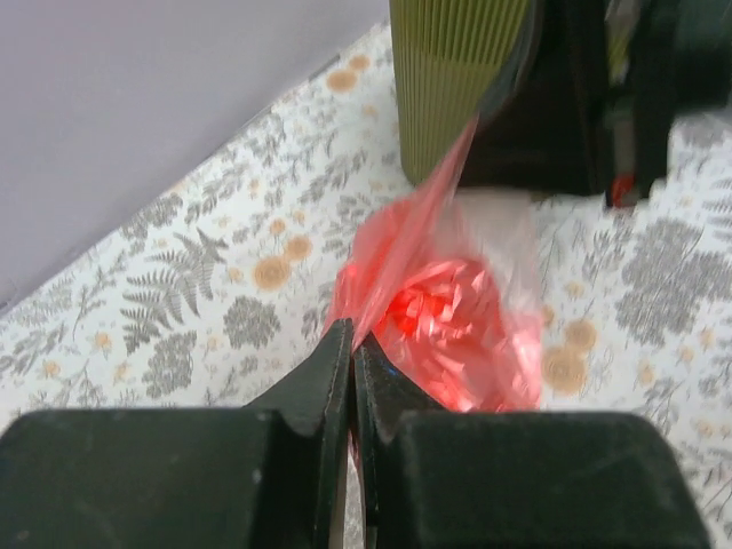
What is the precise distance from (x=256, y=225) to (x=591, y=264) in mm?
372

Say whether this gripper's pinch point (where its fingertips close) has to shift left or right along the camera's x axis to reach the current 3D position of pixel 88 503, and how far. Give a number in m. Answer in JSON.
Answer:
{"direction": "left", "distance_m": 0.017}

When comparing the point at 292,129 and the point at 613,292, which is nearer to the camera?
the point at 613,292

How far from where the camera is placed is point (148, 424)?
1.32 inches

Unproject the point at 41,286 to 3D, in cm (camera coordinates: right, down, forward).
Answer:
(-36.2, 0.9, 50.9)

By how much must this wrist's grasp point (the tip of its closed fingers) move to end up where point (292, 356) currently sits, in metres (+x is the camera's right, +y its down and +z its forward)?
(-0.064, 0.061, 0.307)

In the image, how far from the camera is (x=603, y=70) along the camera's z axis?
14.8 centimetres

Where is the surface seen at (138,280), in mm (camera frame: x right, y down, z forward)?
(-246, 2, 503)

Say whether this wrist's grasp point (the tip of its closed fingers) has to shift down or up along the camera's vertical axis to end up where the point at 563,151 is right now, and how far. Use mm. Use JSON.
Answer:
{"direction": "up", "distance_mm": 71}

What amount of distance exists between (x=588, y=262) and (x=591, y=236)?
0.108ft

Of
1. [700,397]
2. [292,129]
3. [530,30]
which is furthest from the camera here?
[292,129]

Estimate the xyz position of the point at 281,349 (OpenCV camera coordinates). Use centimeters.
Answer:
(-7.7, 7.2, 46.0)

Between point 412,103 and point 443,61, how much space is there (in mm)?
72

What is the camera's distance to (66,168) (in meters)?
0.460

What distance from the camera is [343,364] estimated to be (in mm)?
103

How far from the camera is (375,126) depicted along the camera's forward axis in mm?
569

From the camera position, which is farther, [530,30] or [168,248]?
[168,248]

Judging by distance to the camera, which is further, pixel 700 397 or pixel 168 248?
pixel 168 248

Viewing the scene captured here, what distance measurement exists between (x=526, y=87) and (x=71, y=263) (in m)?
0.531

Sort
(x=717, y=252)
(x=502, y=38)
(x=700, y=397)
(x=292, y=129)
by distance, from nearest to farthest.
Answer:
(x=502, y=38)
(x=700, y=397)
(x=717, y=252)
(x=292, y=129)

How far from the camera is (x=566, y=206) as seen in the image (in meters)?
0.505

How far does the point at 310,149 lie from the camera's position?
561 mm

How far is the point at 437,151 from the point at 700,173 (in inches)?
12.71

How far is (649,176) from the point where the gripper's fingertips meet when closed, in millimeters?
125

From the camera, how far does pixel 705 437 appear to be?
1.314 feet

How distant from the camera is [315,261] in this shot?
1.633 ft

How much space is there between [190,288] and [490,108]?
15.56 inches
